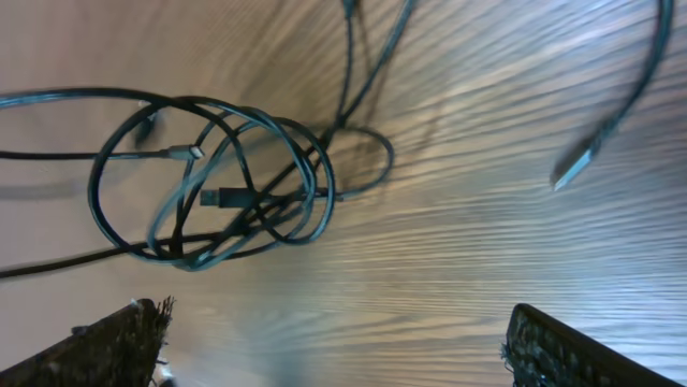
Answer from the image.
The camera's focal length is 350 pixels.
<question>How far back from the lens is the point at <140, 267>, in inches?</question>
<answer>Approx. 28.7 in.</answer>
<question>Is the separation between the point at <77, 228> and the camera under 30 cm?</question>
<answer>No.</answer>
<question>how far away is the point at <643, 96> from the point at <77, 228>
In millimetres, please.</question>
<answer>Approx. 1034 mm.</answer>
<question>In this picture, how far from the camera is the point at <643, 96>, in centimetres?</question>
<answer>Approx. 16.2 cm.</answer>
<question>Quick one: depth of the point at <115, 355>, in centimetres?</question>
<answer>Approx. 7.3 cm.</answer>
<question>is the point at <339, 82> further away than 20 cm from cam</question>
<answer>Yes.</answer>
